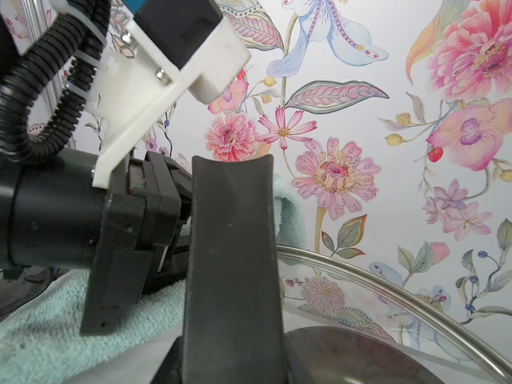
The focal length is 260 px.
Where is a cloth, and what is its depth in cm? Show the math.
Position in the image: (33, 352)
Edges: (21, 308), (59, 383)
Size in pixels = √((59 - 21)² + (383 - 308)²) = 84 px
Actual size ≈ 4.1 cm
Depth = focal length · actual size / size in pixels = 260 · 4.1 / 84 = 12.7 cm
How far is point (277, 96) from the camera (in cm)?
48.5
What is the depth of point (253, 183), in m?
0.107
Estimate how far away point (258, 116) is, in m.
0.513
